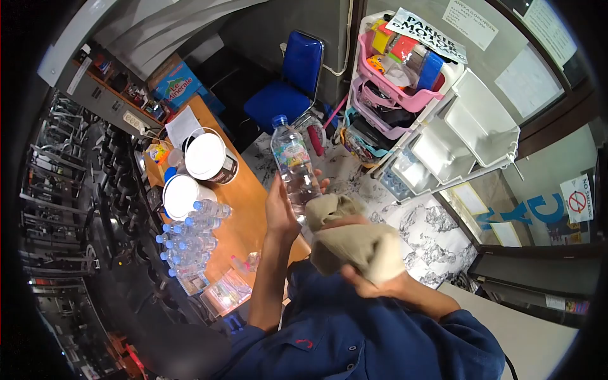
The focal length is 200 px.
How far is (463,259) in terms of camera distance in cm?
155.6

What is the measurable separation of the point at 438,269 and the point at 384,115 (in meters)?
1.587

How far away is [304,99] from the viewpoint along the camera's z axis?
1.375m

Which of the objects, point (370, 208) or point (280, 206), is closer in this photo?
point (280, 206)

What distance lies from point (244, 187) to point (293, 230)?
0.559m

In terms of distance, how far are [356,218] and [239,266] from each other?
567 mm

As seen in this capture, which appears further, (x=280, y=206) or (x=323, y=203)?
(x=280, y=206)

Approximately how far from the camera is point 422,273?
59.94 inches

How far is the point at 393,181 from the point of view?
1459 mm

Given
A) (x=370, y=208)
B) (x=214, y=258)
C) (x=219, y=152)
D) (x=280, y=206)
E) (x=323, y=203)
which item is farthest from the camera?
(x=370, y=208)

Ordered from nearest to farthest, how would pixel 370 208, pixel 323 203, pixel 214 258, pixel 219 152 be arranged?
pixel 323 203
pixel 219 152
pixel 214 258
pixel 370 208

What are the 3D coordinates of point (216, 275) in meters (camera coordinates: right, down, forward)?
(-0.474, 0.411, 0.812)

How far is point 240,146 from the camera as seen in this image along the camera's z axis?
1.755m

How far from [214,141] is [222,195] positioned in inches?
11.64

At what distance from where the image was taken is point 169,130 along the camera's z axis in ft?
3.299

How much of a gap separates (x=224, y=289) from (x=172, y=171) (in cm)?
64.3

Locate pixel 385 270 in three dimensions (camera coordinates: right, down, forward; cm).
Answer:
(8.9, 9.6, 21.4)

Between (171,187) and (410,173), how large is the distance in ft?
4.773

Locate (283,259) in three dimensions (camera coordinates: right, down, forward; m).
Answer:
(-0.062, 0.144, 0.394)

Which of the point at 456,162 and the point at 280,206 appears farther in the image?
the point at 456,162

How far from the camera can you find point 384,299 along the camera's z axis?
347 mm

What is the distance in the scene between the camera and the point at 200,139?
0.698 metres

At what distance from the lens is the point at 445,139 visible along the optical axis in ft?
3.882
